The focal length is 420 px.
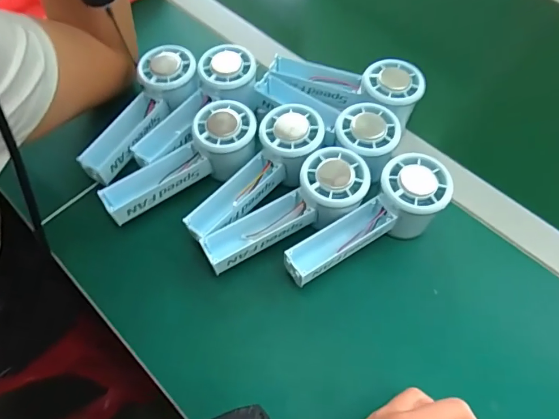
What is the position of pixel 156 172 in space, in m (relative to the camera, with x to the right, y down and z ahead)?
(-0.114, -0.034, 0.385)

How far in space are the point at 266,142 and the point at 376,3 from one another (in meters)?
0.997

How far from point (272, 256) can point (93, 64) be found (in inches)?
9.17

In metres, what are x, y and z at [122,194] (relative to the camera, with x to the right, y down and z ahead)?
(-0.142, -0.014, 0.374)

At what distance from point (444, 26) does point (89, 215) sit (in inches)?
41.27

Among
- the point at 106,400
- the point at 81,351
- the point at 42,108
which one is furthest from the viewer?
the point at 106,400

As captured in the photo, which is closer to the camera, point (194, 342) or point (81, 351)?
point (194, 342)

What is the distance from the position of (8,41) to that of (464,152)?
1145 mm

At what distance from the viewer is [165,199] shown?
1.244 feet

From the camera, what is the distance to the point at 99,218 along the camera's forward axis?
38.1cm

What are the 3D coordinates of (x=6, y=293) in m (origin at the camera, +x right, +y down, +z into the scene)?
(-0.321, 0.098, 0.484)

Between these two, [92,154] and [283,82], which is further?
[283,82]

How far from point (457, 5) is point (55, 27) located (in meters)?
1.016

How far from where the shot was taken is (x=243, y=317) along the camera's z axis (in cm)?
36.4

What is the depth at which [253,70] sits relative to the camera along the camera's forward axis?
0.407 metres

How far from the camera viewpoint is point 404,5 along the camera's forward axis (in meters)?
1.128

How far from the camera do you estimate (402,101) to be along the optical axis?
15.22 inches

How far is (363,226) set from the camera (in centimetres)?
36.9

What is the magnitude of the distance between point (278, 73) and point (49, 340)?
544 millimetres

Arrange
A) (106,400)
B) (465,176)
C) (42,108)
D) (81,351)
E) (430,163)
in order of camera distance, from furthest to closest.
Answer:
1. (106,400)
2. (81,351)
3. (465,176)
4. (430,163)
5. (42,108)

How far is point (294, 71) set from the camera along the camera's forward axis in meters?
0.431

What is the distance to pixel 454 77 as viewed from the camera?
1130mm

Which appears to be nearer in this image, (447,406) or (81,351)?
(447,406)
